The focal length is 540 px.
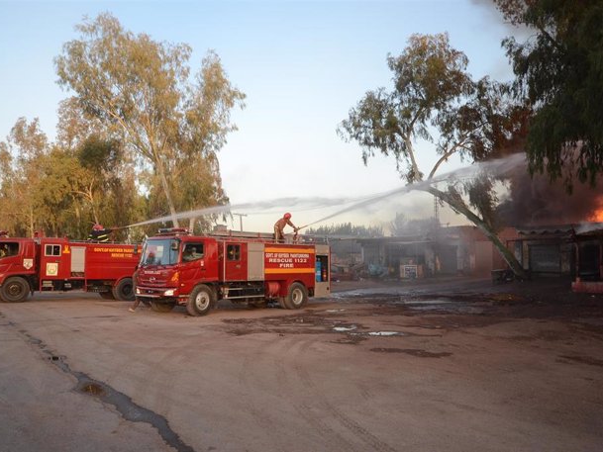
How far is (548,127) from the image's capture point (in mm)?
14255

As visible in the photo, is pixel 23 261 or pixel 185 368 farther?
pixel 23 261

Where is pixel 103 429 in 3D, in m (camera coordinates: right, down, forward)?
(-1.94, 2.00, 5.20)

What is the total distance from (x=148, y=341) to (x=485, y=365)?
6399mm

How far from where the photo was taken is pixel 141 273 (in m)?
16.4

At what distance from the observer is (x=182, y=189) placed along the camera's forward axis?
31063 mm

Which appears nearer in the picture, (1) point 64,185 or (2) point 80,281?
(2) point 80,281

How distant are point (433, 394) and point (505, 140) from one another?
23909 millimetres

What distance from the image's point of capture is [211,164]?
3239cm

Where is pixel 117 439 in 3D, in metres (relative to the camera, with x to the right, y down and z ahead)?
(-1.70, 1.98, 4.92)

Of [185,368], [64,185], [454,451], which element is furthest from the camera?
[64,185]

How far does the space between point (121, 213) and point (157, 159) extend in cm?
914

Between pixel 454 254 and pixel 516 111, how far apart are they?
2159cm

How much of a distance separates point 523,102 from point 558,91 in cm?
357

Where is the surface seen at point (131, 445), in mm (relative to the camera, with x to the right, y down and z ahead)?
(-1524, 1967, 4759)

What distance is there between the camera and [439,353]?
31.6 ft

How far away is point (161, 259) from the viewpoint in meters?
15.9

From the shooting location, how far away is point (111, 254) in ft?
72.9

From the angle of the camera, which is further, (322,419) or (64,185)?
(64,185)

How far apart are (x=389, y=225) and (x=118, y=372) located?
46212mm

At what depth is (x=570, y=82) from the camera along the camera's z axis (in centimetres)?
1432

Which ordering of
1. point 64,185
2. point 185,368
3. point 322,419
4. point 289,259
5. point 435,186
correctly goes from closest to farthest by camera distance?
point 322,419 < point 185,368 < point 289,259 < point 435,186 < point 64,185

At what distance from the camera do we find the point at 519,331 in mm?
12414
